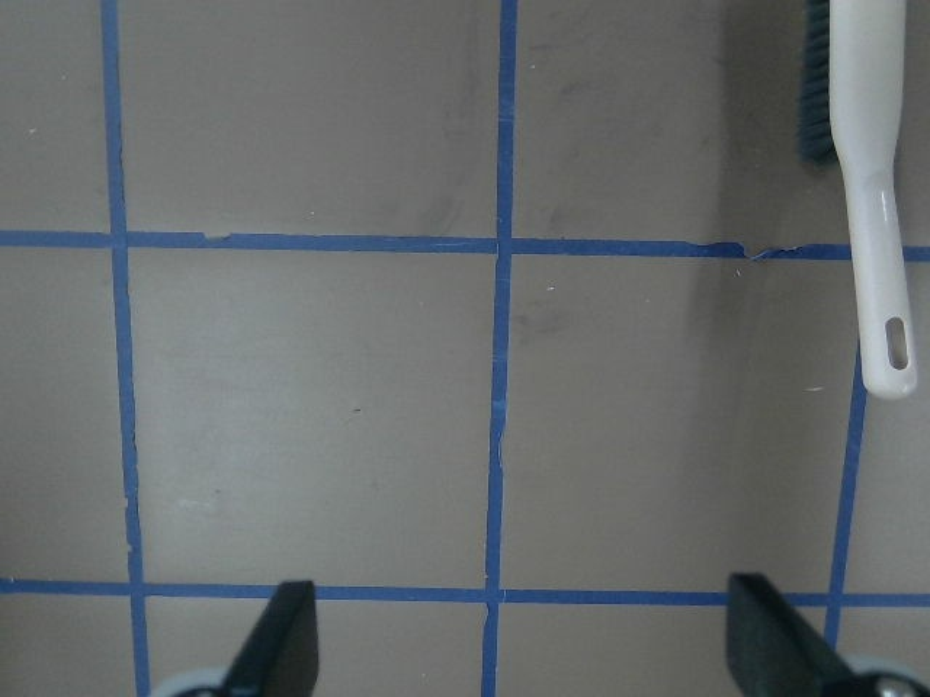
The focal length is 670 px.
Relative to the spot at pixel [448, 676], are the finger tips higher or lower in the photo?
Higher.
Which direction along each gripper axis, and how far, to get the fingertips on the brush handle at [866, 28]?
Right by 7.9 in, then up by 8.3 in, then forward by 8.5 in.
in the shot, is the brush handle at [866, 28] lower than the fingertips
No.
